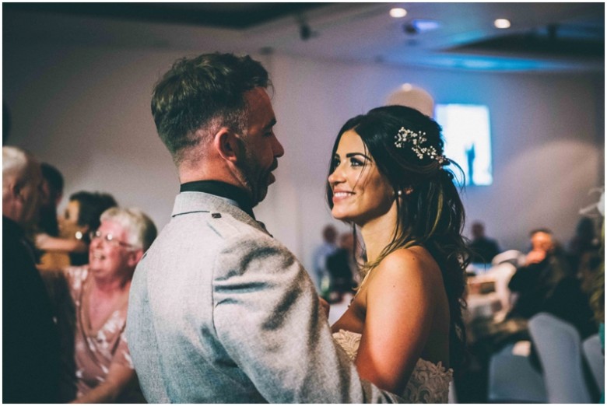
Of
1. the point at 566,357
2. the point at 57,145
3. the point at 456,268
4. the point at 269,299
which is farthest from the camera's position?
the point at 57,145

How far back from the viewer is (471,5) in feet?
22.1

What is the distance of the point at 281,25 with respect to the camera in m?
7.63

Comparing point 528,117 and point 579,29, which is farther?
point 528,117

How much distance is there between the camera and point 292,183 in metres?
9.50

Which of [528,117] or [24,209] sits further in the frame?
[528,117]

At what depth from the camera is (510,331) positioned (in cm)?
582

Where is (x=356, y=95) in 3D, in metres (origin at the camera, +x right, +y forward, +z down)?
(0.76, 10.03, -1.54)

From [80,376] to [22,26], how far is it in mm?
5848

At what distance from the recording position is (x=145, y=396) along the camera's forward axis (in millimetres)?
1512

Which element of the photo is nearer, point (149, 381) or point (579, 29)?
point (149, 381)

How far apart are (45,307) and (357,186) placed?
1236 millimetres

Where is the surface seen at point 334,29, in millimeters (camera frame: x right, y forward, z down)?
(337, 7691, -1908)

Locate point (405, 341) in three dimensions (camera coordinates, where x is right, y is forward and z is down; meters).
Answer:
(0.21, 1.46, 0.29)

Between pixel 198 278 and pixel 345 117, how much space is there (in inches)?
345

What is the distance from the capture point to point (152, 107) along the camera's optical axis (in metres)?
1.45

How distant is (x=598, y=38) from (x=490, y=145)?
2.19 m

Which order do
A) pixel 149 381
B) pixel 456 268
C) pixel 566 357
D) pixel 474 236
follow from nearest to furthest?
pixel 149 381
pixel 456 268
pixel 566 357
pixel 474 236

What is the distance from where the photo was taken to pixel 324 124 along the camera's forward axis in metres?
9.77

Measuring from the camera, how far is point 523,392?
5.64 metres

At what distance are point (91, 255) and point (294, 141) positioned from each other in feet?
22.4

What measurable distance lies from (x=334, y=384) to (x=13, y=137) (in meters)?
7.73

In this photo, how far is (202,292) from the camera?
1255 mm
